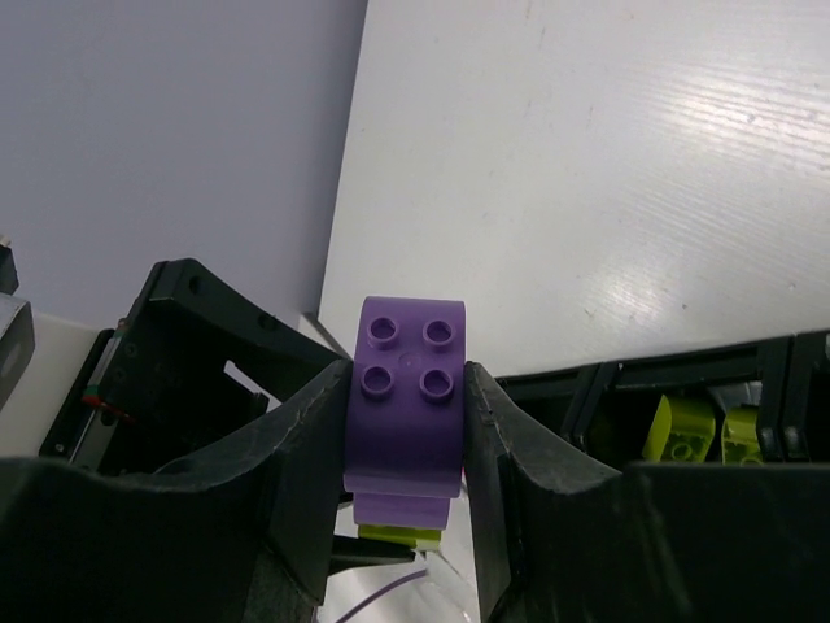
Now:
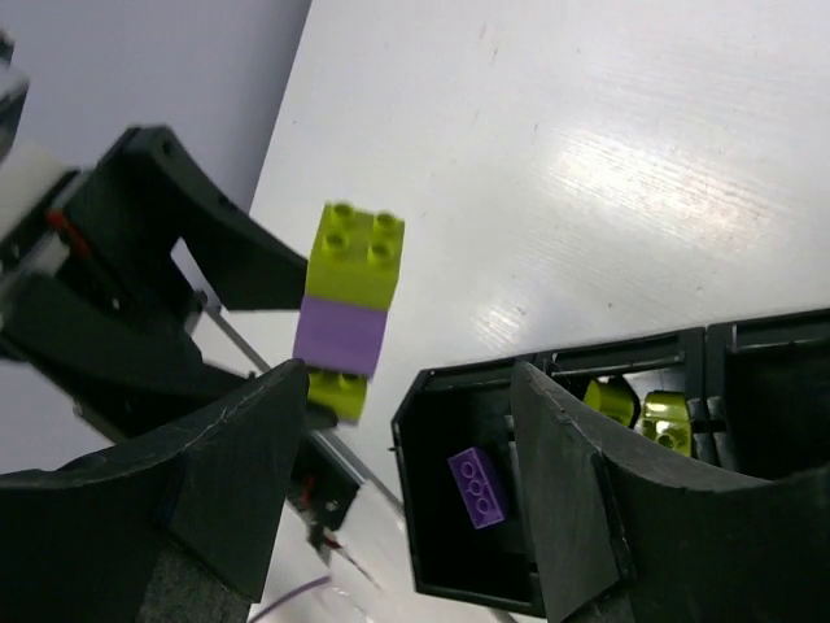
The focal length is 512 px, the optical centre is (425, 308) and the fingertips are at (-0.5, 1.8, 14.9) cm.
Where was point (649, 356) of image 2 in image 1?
[721, 369]
